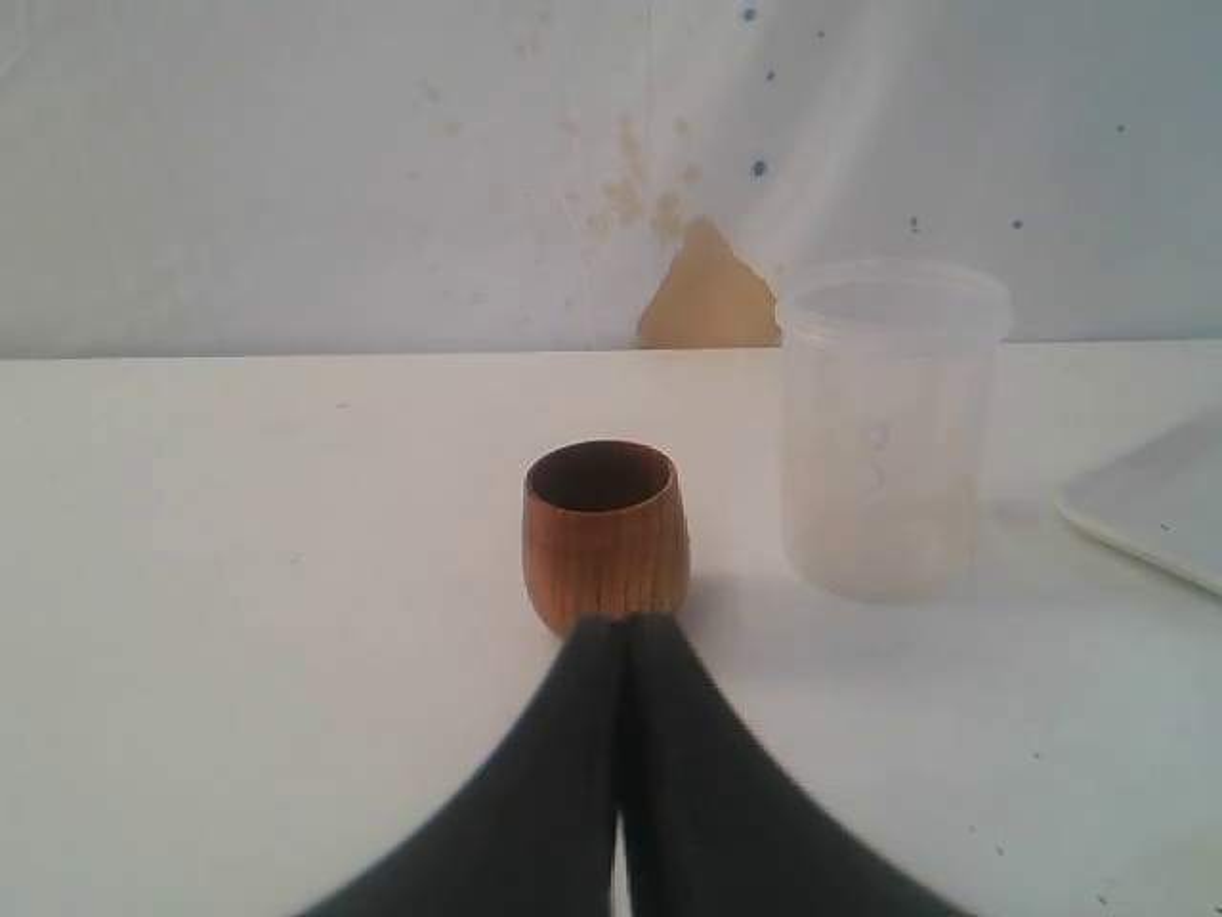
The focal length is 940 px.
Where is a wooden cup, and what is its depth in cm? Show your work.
Location: (602, 532)
Opposite edges: (523, 548), (684, 519)
Size in pixels = √((684 − 523)² + (548 − 519)²) = 164 px
Physical size ≈ 6.8 cm
Distance from the camera = focal length × physical size ÷ size in pixels = 940 × 6.8 ÷ 164 = 39.0 cm
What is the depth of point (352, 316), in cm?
78.7
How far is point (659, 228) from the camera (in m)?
0.74
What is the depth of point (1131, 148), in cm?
67.6
